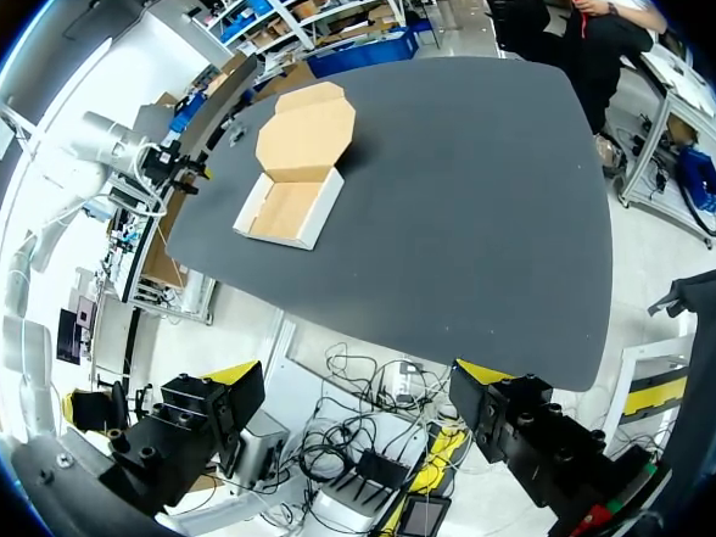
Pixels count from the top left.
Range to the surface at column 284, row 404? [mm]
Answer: Approximately 1077 millimeters.
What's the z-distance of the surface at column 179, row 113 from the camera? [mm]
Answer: Depth: 1614 millimeters.
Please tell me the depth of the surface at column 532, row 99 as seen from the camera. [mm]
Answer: About 329 millimeters.
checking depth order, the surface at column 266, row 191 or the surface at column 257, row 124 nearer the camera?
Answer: the surface at column 266, row 191
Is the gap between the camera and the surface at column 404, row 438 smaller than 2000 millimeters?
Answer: Yes
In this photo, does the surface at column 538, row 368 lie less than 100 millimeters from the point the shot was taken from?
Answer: No
